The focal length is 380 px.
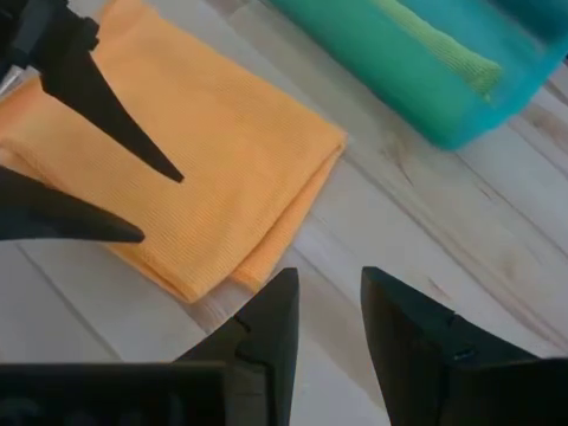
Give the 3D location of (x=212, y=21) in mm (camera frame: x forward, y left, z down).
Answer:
(316, 59, -157)

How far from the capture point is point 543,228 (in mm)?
290

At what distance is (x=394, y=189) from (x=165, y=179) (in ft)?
0.54

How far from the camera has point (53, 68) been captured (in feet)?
0.46

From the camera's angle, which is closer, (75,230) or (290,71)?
(75,230)

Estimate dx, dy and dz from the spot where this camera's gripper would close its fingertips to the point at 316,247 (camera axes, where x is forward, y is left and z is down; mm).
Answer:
(153, -9, 5)

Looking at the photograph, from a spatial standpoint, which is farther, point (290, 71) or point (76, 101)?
point (290, 71)

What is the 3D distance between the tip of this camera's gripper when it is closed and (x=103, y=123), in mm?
116

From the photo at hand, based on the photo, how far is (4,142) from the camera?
257 millimetres

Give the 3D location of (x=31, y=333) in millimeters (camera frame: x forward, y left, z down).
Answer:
(222, 145, 69)

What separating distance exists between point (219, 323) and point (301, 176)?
11.6 centimetres

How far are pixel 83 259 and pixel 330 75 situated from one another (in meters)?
0.23

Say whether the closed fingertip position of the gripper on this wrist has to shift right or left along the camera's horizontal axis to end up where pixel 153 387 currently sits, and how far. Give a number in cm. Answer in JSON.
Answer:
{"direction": "left", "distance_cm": 2.5}

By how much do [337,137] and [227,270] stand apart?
0.13 meters

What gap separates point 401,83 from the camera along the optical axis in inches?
11.37

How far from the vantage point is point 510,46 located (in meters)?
0.35

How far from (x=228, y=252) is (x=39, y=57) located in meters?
0.15

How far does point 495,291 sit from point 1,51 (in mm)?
304

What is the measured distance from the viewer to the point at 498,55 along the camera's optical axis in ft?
1.13

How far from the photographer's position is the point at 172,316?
23.5 cm

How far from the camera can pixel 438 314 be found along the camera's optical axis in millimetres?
74

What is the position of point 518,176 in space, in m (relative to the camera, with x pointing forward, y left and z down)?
(0.304, -0.189, -0.029)

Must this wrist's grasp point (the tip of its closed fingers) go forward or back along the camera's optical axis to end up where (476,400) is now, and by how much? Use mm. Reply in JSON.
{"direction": "back", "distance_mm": 57}

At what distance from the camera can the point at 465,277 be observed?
268mm

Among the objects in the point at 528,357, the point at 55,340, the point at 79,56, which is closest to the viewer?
the point at 528,357

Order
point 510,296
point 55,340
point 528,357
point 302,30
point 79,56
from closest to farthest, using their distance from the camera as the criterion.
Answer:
1. point 528,357
2. point 79,56
3. point 55,340
4. point 510,296
5. point 302,30

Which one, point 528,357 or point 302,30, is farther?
point 302,30
